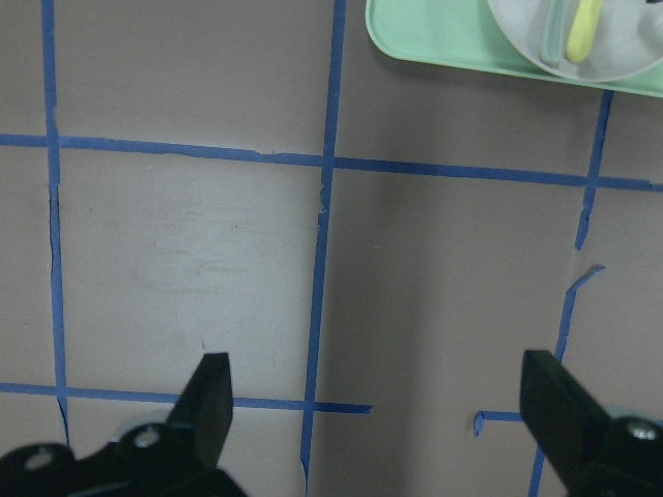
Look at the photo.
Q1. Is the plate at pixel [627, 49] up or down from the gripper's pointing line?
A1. The gripper should go up.

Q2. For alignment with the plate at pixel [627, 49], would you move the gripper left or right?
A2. The plate at pixel [627, 49]? right.

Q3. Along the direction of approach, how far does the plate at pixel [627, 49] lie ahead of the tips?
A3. That'd be 28.9 centimetres.

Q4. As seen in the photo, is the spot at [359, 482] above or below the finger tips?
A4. The spot at [359, 482] appears below the finger tips in the photo.

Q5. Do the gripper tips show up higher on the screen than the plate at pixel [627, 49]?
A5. No.

